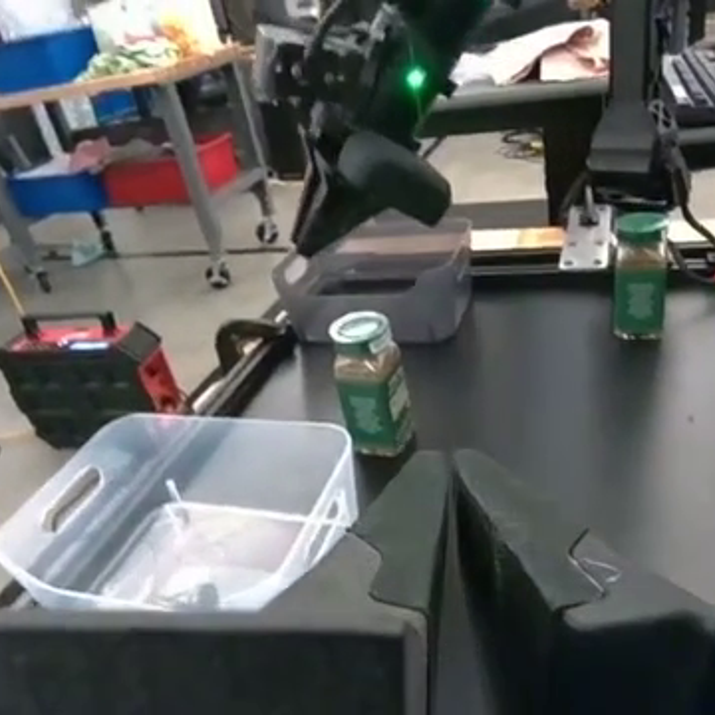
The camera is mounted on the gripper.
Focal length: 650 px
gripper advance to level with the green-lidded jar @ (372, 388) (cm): 34.6
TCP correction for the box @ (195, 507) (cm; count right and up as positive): (-16.1, -21.9)
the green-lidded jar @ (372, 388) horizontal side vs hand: left
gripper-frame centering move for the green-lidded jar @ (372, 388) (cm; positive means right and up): (-2.4, -12.5)
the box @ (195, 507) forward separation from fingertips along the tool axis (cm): 33.2
